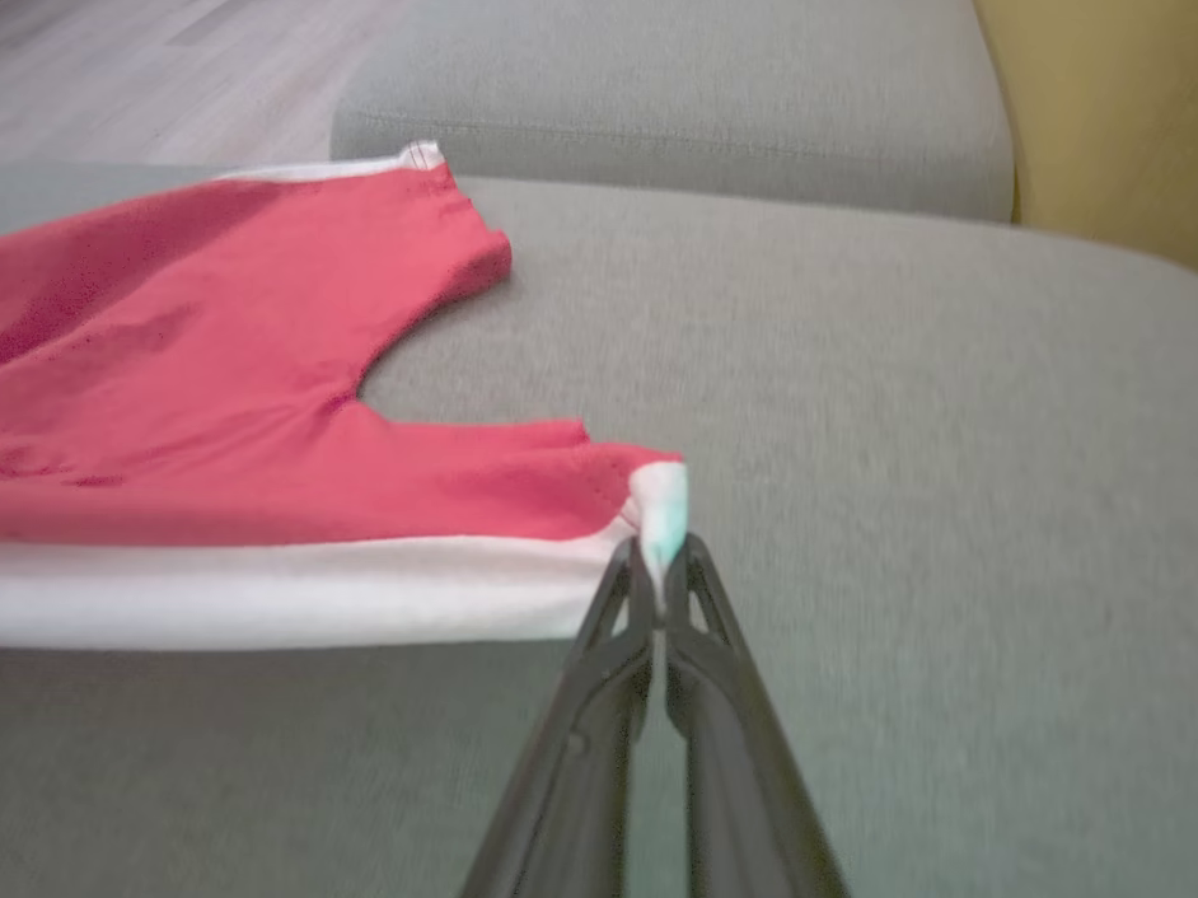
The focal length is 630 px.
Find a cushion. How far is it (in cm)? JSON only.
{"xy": [800, 98], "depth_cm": 45.2}
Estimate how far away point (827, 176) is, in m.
0.450
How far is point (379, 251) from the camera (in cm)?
28.9
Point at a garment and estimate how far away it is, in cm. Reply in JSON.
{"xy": [32, 457], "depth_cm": 21.3}
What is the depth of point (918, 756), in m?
0.179
